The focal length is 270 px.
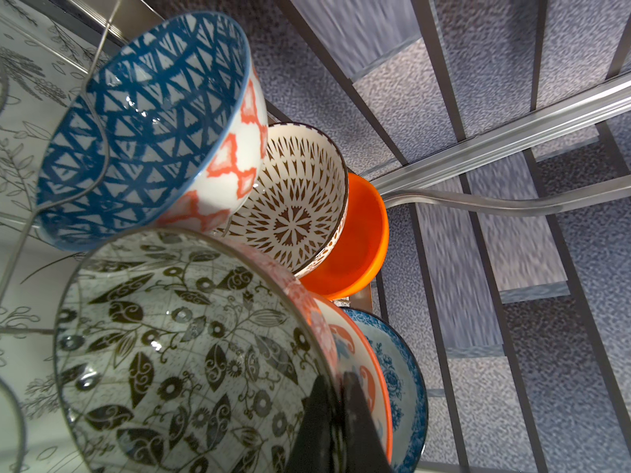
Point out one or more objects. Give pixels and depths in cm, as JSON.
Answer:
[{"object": "blue triangle-patterned bowl", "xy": [147, 122], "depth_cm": 16.9}, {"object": "black-and-white floral bowl", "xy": [180, 352], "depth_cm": 12.2}]

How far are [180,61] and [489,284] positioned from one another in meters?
0.438

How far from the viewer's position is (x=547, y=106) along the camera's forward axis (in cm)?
35.4

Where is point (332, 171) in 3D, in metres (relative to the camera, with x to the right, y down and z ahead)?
(0.013, -0.043, 0.188)

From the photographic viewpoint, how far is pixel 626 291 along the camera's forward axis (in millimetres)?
294

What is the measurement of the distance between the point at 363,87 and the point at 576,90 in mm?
294

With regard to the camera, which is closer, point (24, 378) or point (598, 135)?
point (24, 378)

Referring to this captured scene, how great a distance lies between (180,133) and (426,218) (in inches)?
15.92

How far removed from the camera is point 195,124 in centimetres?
17.2

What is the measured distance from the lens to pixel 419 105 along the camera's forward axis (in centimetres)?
33.9

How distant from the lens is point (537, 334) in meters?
0.337

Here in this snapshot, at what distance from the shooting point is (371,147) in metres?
0.407

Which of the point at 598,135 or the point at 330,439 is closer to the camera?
the point at 330,439

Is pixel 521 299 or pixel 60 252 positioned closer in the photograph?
pixel 60 252

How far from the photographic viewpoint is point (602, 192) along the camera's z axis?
7.95 inches

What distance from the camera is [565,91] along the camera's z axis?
332mm

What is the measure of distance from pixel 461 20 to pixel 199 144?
0.863ft

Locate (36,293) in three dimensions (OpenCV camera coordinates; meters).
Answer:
(-0.143, 0.027, 0.146)
